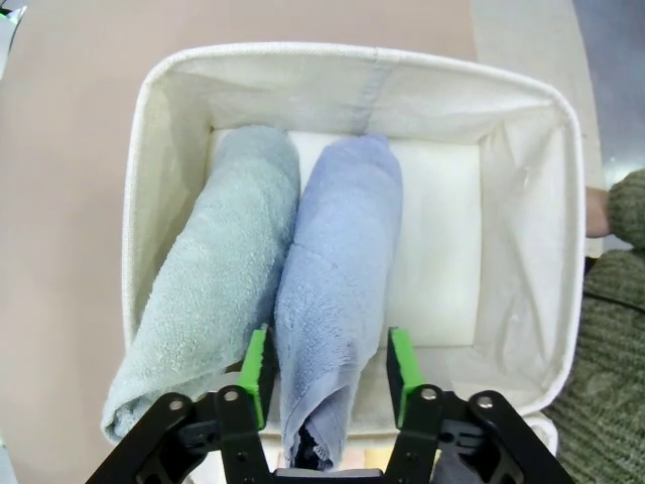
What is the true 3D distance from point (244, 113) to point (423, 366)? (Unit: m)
roughly 0.254 meters
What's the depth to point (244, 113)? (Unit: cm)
Somewhere near 27.9 centimeters.
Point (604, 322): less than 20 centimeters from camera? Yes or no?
No
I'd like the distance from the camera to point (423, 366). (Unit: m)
The depth is 0.284 meters.
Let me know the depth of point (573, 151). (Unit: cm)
About 19.7 centimeters.
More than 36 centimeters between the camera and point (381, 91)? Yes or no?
No
